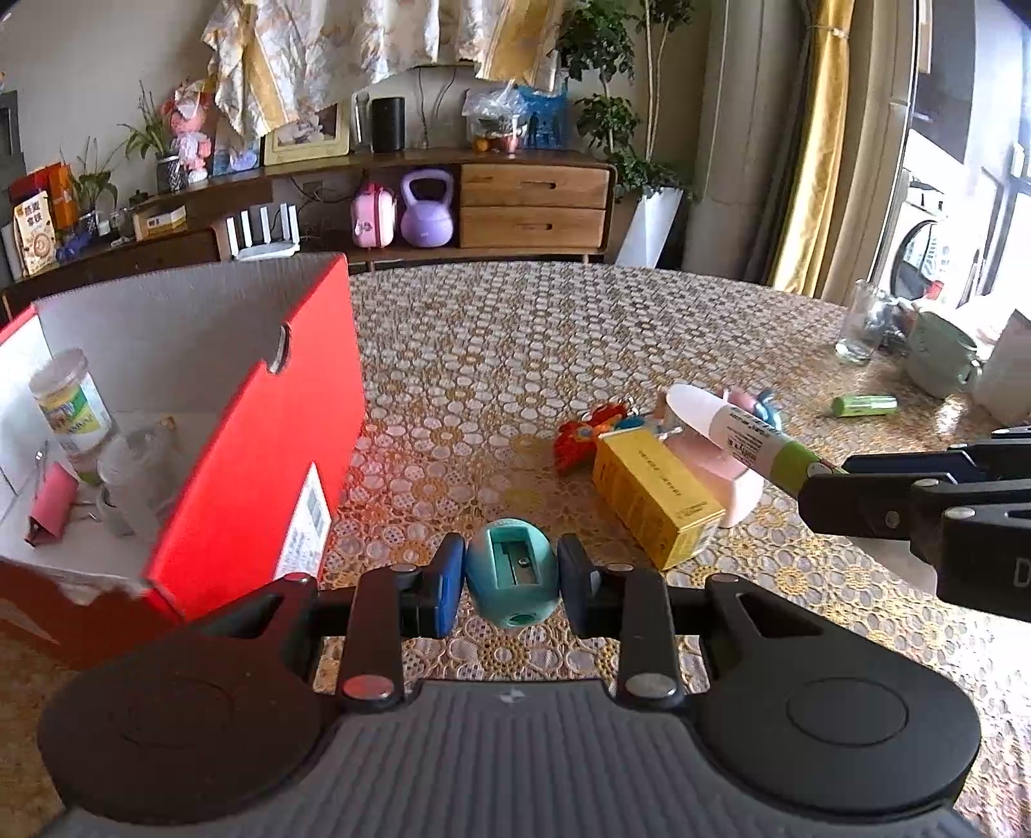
the small toy at [510, 559] to the red box at [187, 344] straight line (inches) = 10
the small toy at [510, 559] depth from viewpoint (inches) = 5
nearer to lens (the red box at [187, 344] / the yellow box at [653, 493]) = yellow box
